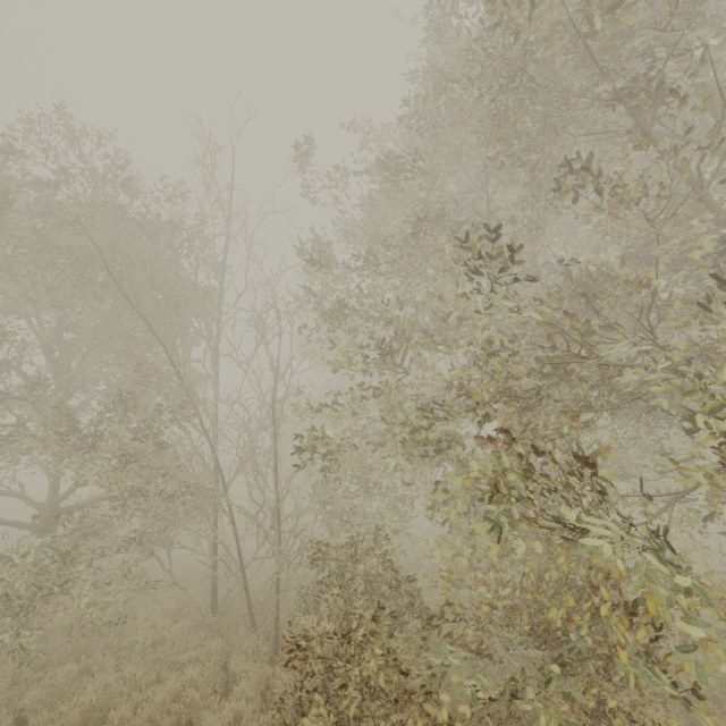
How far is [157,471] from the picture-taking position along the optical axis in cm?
847

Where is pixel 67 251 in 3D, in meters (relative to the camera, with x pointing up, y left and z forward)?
(2.81, 7.42, 9.12)

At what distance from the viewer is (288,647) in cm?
502

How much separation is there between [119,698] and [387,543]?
18.7 ft

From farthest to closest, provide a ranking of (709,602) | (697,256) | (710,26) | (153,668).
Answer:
(153,668) → (710,26) → (697,256) → (709,602)

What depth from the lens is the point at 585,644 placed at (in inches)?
202

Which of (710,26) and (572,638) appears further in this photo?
(710,26)

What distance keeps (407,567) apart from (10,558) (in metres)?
10.3

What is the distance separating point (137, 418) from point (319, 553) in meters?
5.91

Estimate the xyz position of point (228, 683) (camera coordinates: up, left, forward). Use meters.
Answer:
(-6.47, 2.72, 7.33)

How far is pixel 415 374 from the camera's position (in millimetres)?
13500

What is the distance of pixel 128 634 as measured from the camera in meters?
8.10

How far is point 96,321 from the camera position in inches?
316

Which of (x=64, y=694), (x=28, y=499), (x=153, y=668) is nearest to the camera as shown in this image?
(x=64, y=694)

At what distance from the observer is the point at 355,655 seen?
4.95m

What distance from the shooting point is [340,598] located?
5.72 metres

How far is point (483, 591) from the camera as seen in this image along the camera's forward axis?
5230mm

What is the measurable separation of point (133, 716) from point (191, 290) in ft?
26.7

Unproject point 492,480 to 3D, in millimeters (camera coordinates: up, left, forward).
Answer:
(-1265, -1400, 3912)

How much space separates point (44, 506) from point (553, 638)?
12.1m

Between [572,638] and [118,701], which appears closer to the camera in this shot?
[572,638]

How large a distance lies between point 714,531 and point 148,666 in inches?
795
